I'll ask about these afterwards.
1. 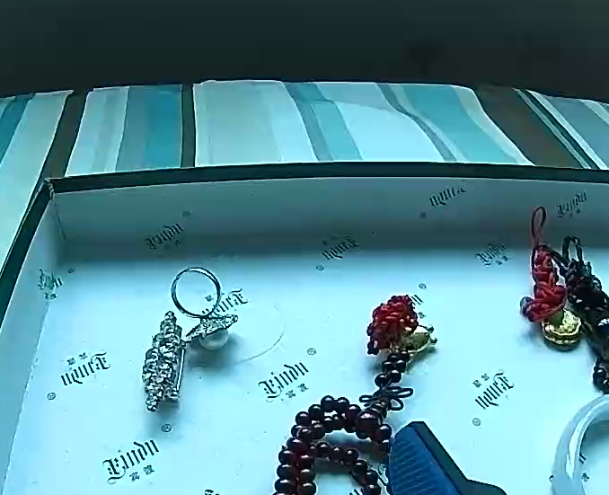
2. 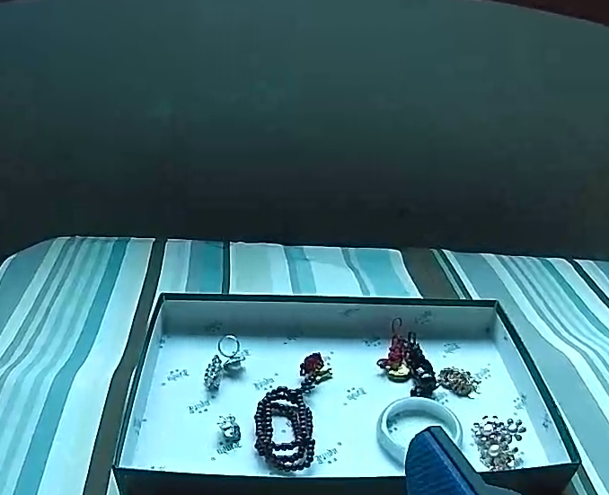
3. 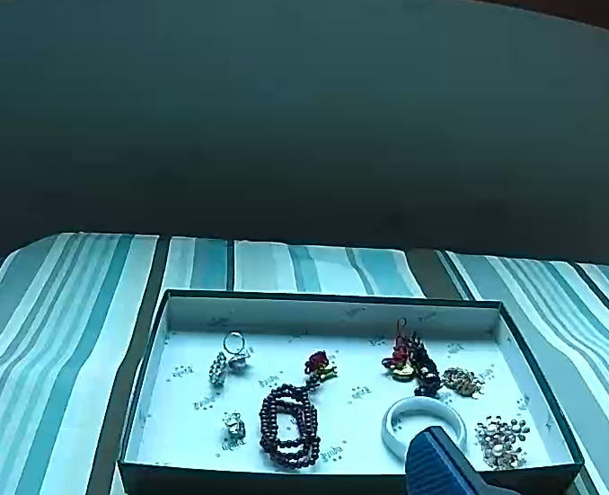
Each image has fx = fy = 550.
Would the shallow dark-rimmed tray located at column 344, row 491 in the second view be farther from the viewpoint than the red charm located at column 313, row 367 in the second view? No.
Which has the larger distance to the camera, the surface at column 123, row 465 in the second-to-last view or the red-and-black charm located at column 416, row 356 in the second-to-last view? I think the red-and-black charm located at column 416, row 356 in the second-to-last view.
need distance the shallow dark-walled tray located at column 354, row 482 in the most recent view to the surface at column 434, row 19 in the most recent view My estimate is 710 millimeters.
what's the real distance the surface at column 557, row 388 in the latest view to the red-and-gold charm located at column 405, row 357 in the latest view Straight line: 156 millimeters.
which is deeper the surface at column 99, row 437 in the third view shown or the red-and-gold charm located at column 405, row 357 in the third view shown The red-and-gold charm located at column 405, row 357 in the third view shown is further away.
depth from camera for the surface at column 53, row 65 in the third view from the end Somewhere near 580 millimeters.
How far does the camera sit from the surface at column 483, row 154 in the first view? Depth: 336 millimeters.
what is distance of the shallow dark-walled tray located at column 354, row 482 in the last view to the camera It's about 332 millimeters away.
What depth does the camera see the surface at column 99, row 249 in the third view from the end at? Roughly 232 millimeters from the viewpoint.
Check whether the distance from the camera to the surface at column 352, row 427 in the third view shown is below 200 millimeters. No.
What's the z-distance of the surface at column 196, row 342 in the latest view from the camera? Approximately 488 millimeters.
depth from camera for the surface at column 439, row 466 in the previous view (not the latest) Estimated at 101 millimeters.
